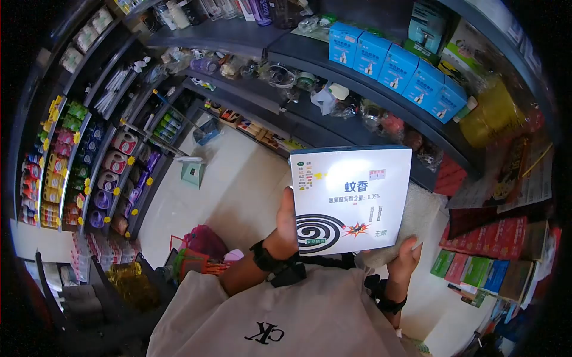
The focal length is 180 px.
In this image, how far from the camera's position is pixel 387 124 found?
0.51 metres

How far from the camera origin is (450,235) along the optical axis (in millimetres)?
1237

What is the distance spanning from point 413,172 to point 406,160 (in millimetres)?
496

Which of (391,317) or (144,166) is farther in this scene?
(144,166)

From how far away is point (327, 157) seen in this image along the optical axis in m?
0.19

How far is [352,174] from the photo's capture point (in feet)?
0.65

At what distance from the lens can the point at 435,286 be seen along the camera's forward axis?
104.9cm

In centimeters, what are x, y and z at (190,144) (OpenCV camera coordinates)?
(-101.5, -41.4, 171.4)

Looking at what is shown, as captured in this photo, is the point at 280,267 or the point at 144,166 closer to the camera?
the point at 280,267

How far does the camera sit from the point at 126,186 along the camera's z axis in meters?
1.42

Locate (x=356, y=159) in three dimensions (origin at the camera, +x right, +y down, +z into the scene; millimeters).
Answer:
(76, -26, 191)

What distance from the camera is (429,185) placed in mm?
591

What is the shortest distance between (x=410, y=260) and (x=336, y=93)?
58.5cm

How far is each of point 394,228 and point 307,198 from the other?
13.5 cm

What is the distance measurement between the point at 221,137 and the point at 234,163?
270mm

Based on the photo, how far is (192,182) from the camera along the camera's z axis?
5.476 ft

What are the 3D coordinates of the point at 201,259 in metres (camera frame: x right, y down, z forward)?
(-0.467, 0.420, 0.865)

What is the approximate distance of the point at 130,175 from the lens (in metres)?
1.43

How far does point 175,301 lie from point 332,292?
0.836 feet

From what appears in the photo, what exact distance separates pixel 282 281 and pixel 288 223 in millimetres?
136
